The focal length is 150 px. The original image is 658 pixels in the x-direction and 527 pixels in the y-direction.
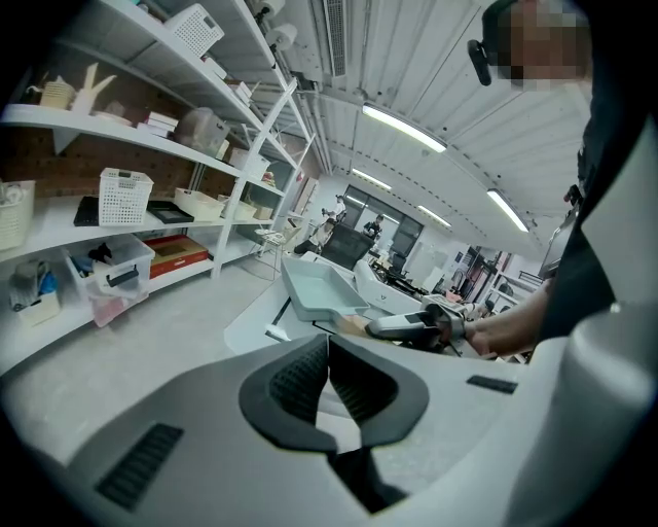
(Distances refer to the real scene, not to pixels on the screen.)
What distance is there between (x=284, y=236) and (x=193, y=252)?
1147 millimetres

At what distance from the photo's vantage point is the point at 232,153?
1167 millimetres

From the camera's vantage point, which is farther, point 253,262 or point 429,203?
point 429,203

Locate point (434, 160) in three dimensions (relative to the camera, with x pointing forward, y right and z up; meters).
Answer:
(2.226, 1.983, 1.914)

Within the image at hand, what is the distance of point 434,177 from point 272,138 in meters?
3.369

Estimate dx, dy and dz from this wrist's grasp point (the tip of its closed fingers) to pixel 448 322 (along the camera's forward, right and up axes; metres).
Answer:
(0.069, 0.164, -0.031)

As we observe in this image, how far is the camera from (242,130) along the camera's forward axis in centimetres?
112.7

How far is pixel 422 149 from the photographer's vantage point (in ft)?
7.096

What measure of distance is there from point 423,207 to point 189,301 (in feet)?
17.345

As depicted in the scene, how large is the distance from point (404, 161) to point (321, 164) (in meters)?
2.535

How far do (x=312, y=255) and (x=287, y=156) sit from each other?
59.50 inches

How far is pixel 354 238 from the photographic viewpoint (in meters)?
1.661

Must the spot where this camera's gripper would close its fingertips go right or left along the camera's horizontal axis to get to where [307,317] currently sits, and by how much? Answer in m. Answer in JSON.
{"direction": "left", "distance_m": 0.042}

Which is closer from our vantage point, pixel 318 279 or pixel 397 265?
pixel 318 279

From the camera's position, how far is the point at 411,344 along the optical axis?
0.625 feet

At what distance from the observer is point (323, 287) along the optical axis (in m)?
0.433

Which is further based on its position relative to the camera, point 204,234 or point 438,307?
point 204,234

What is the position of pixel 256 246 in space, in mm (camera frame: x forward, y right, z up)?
(2124, -1021, 243)

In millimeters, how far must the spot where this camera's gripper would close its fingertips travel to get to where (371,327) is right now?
99

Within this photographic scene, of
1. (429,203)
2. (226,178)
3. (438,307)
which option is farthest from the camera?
(429,203)

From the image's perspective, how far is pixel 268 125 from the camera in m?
0.980

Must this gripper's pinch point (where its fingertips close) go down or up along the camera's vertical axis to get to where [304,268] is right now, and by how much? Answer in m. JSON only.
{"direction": "up", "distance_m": 0.039}

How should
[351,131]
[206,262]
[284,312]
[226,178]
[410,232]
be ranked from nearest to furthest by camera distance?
[284,312], [206,262], [226,178], [351,131], [410,232]

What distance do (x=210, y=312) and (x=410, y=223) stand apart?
5258 mm

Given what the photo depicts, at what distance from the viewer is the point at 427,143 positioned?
152.6cm

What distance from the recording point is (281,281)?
34.8 cm

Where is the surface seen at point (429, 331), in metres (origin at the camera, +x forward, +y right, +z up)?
(0.186, 0.144, -0.097)
